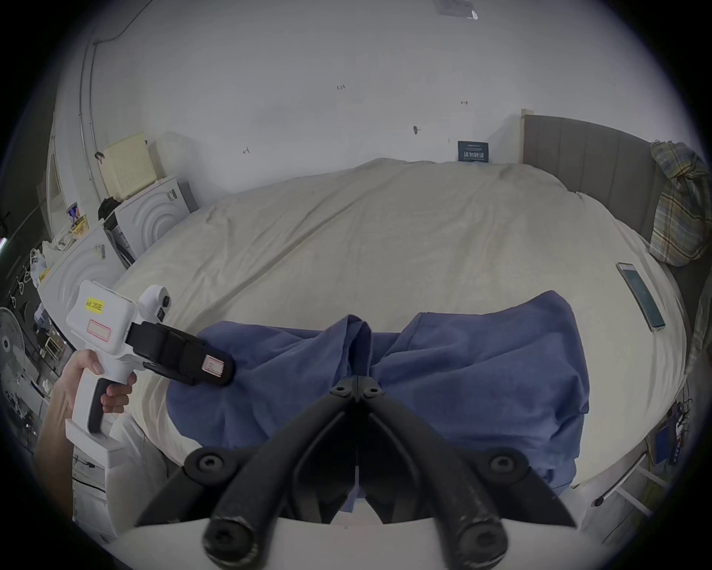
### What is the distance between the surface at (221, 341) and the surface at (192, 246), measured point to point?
About 0.543m.

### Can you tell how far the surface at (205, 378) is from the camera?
About 0.159m.

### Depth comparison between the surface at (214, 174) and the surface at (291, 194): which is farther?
The surface at (214, 174).

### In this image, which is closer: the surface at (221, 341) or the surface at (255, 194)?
The surface at (221, 341).

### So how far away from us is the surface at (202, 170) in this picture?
About 1.091m.

